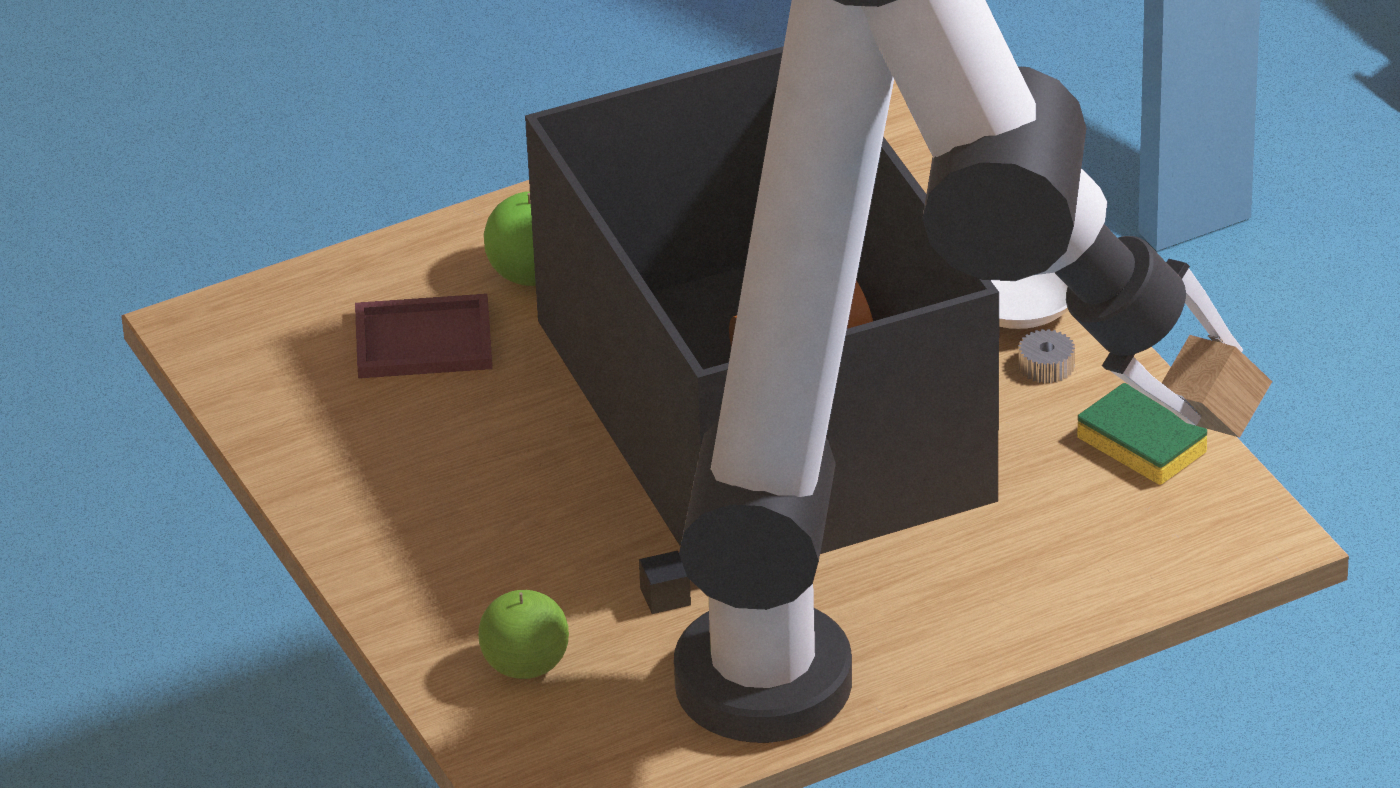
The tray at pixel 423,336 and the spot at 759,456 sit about 0.63 m from each other.
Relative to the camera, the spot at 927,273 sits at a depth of 4.47 m.
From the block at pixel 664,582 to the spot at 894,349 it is 0.26 m.
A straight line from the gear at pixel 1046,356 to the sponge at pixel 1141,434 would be 0.13 m long.
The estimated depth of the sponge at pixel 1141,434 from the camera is 4.50 m.
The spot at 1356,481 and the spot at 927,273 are 1.31 m apart.
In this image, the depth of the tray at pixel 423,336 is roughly 4.67 m.
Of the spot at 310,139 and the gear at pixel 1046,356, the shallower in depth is the gear at pixel 1046,356.
